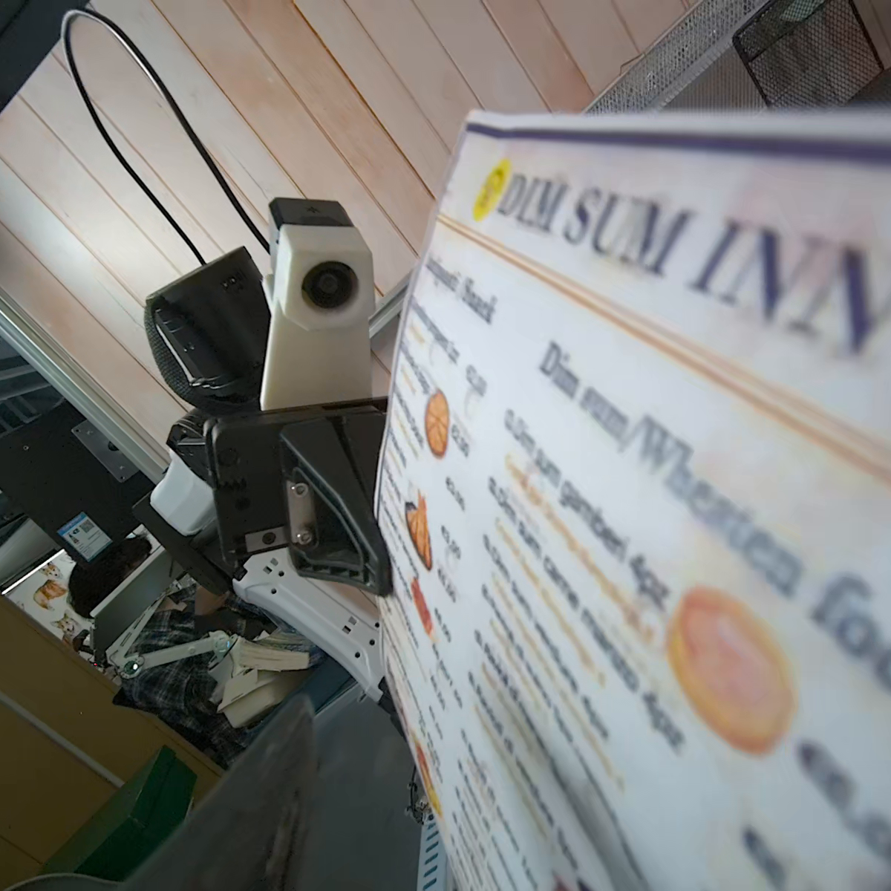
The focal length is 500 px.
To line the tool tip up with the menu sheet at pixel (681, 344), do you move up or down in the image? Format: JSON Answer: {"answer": "up"}
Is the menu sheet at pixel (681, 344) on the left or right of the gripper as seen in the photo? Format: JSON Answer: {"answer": "right"}
